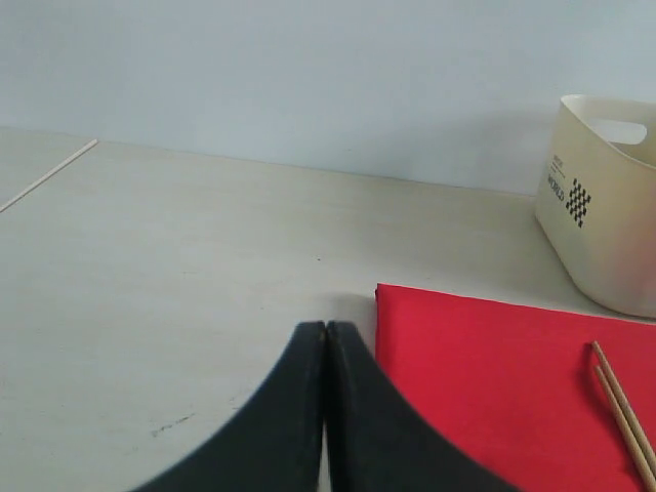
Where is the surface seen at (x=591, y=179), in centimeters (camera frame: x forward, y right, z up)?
(46.8, 24.4, 4.0)

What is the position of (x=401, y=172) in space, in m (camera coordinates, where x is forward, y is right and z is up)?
(0.678, 0.101, 0.068)

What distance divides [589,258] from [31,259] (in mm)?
510

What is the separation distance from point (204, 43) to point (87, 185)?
21.9cm

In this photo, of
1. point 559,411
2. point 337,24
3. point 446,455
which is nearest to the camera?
point 446,455

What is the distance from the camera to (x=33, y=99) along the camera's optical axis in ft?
2.25

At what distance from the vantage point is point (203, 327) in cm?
40.3

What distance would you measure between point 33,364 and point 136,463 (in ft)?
0.39

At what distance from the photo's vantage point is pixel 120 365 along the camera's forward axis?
1.188ft

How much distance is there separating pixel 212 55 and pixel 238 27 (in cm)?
4.9

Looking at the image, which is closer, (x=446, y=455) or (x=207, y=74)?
(x=446, y=455)

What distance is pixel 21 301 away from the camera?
0.41 metres

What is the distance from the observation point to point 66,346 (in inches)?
14.70

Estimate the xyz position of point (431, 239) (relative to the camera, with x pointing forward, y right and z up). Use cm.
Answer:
(55.5, 11.5, -1.8)

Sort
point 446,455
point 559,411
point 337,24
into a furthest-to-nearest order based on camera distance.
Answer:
point 337,24 → point 559,411 → point 446,455

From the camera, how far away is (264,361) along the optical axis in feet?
1.24

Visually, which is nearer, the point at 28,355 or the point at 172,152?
the point at 28,355

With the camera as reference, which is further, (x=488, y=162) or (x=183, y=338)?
(x=488, y=162)

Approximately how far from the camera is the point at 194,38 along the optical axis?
617 mm

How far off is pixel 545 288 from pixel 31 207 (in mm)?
533

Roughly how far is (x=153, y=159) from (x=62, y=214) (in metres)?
0.17

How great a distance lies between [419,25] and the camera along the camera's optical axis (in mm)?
579

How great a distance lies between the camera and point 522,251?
0.55 m
